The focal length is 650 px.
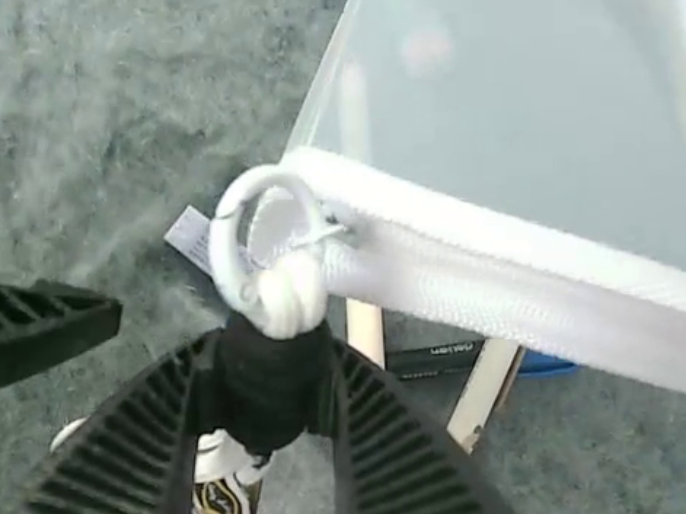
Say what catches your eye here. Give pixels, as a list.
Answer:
- translucent pouch (530, 115)

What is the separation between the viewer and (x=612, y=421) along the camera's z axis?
245mm

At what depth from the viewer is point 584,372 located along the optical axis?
249mm

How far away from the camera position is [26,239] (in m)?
0.244

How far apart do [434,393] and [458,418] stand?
0.058ft

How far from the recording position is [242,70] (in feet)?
0.872

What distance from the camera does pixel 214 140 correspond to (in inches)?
10.16

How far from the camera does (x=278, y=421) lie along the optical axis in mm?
120

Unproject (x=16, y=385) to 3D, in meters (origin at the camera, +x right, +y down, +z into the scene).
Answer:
(-0.117, 0.046, 0.232)

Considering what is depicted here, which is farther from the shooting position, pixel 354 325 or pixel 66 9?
pixel 66 9

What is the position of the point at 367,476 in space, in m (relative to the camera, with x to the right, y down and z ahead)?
(0.003, 0.031, 0.094)

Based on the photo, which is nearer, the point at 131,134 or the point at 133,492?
the point at 133,492

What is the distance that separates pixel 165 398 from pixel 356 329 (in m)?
0.123

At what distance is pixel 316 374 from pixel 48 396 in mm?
153

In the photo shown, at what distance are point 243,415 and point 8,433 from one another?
150 mm

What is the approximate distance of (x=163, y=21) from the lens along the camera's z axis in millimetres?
270

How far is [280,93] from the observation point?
26.5 cm

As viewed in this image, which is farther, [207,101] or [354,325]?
[207,101]
